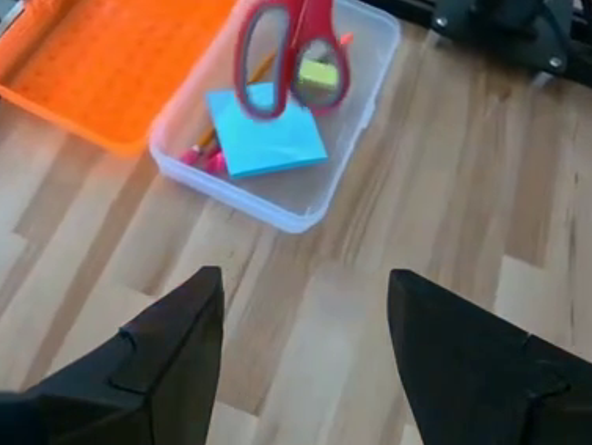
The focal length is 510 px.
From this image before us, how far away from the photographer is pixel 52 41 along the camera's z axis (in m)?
0.400

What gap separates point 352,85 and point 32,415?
1.424 ft

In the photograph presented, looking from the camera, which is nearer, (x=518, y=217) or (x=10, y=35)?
(x=10, y=35)

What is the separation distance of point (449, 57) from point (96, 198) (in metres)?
0.337

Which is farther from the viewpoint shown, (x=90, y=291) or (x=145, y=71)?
(x=145, y=71)

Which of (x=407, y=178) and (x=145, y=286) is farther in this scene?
(x=407, y=178)

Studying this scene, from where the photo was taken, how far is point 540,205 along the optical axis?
42.2cm

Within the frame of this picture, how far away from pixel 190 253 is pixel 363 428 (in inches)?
6.42

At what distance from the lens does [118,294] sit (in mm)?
340

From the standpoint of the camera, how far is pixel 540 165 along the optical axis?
1.440 ft

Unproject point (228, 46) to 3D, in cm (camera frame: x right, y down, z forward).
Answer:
(-5.6, -14.6, 41.4)

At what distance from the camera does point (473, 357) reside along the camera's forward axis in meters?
0.074

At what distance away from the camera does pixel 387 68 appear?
1.419 feet

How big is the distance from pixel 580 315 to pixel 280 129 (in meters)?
0.261

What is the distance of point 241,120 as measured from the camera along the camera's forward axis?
1.254 ft

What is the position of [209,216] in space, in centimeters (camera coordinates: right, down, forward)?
(-6.4, -0.5, 37.4)

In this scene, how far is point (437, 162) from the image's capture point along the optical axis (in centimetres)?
42.4
